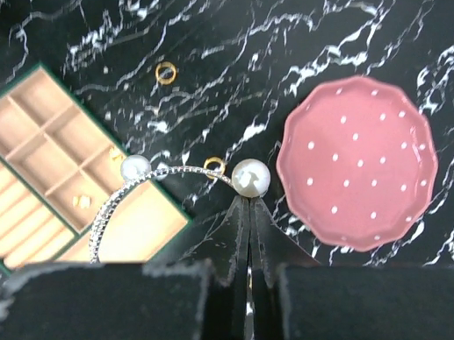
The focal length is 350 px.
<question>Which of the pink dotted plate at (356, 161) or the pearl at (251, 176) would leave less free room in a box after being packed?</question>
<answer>the pink dotted plate</answer>
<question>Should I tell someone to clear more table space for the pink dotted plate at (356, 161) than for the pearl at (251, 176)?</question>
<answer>yes</answer>
